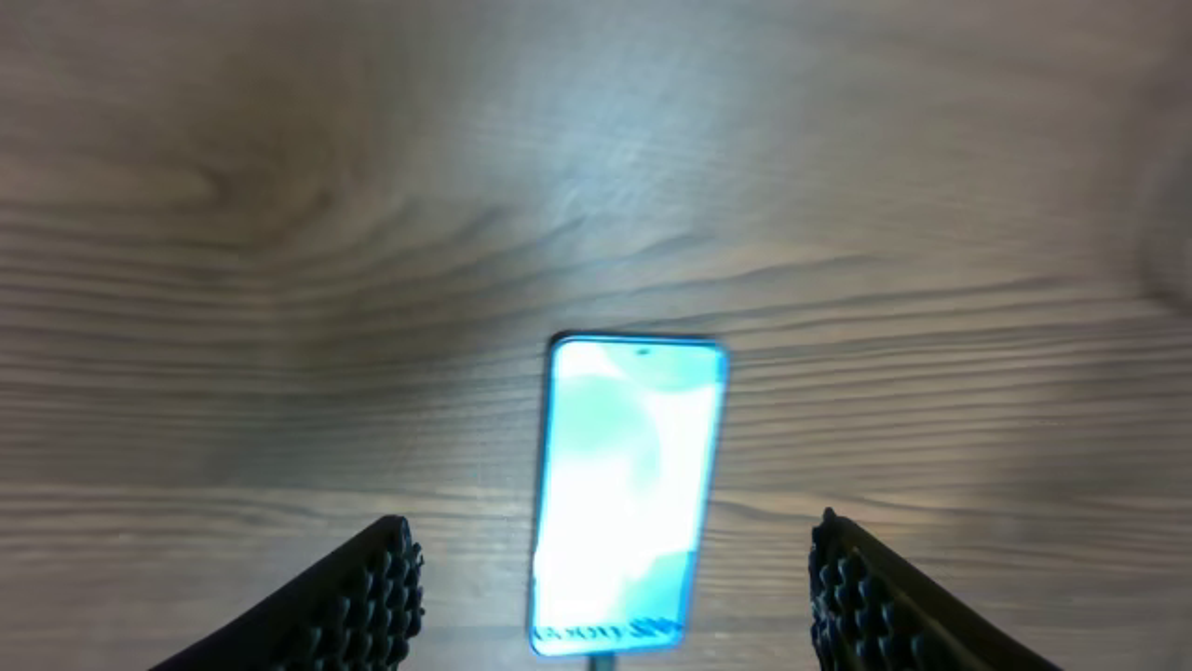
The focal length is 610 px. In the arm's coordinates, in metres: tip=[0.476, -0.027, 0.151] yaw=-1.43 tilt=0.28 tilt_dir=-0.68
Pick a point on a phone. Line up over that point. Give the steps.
Phone: pixel (636, 384)
Going straight down, the gripper lands at: (515, 319)
Offset right in the image ≈ 0.049 m
Offset up in the image ≈ -0.027 m
Image right, in the arm's axes = (cos(yaw), sin(yaw)) = (cos(-1.43), sin(-1.43)) = (0.140, -0.990)
Image up, in the arm's axes = (-sin(yaw), cos(yaw)) = (0.990, 0.140)
Move = offset right × image right + offset up × image up = 0.049 × (0.140, -0.990) + (-0.027) × (0.990, 0.140) = (-0.020, -0.052) m
Goal = tip + move = (0.476, -0.027) + (-0.020, -0.052) = (0.456, -0.079) m
Length of the move = √((-0.020)² + (-0.052)²) = 0.056 m
Lined up already (within 0.02 m)? 0.056 ≥ 0.02, so no
